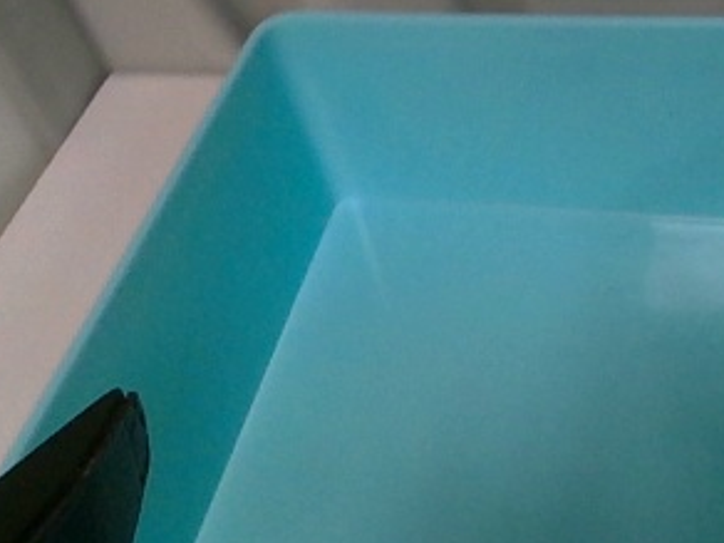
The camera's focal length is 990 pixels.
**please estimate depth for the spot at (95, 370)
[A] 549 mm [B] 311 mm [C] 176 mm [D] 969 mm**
[B]

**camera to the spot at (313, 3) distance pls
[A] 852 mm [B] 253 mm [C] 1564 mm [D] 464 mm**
[D]

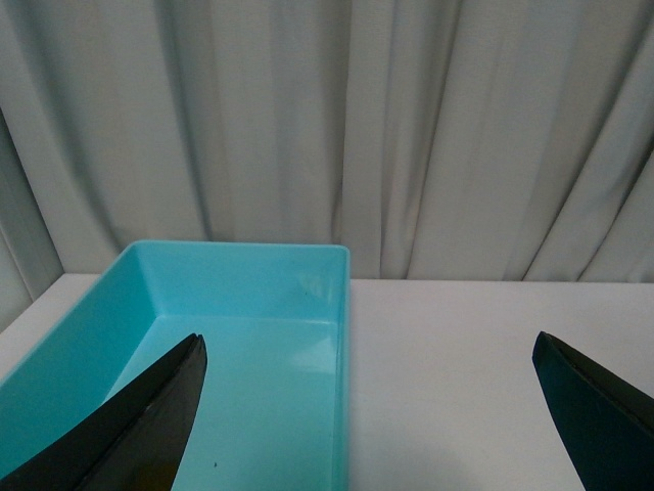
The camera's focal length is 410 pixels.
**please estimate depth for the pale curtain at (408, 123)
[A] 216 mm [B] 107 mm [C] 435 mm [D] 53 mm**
[C]

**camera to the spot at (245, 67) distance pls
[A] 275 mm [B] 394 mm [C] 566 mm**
[B]

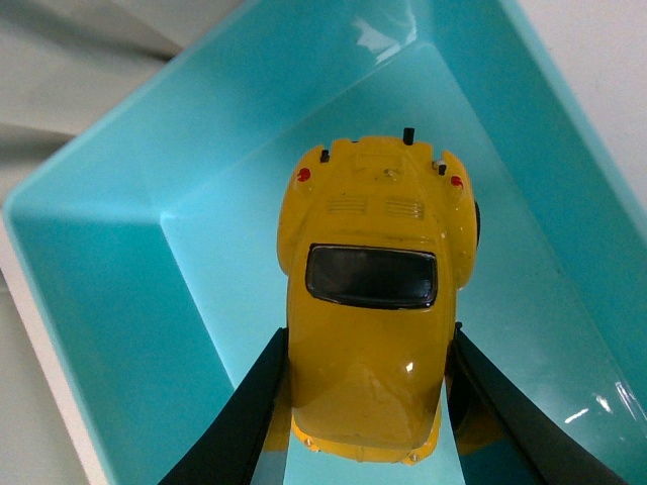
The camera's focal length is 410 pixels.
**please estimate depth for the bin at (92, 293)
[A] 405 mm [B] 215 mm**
[B]

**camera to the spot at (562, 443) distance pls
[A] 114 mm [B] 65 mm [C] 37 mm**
[B]

